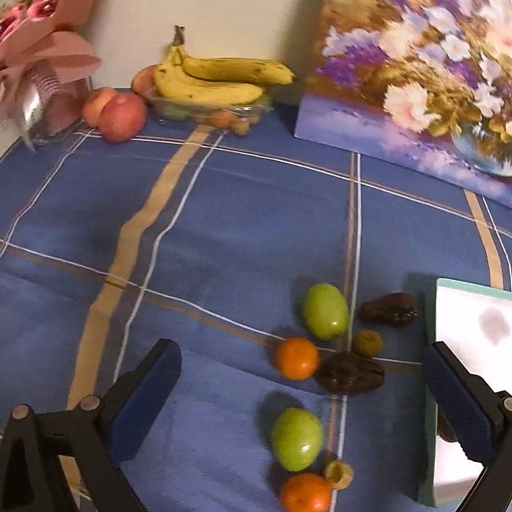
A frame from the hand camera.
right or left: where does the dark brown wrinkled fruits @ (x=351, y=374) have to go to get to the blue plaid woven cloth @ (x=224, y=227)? Left.
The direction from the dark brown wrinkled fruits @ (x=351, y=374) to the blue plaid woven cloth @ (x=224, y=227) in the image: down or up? Up.
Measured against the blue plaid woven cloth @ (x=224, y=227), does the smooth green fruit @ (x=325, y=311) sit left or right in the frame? Right.
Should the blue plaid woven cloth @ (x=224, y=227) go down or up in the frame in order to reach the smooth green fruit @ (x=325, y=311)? Down.
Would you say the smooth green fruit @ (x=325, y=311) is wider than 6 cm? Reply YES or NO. NO.
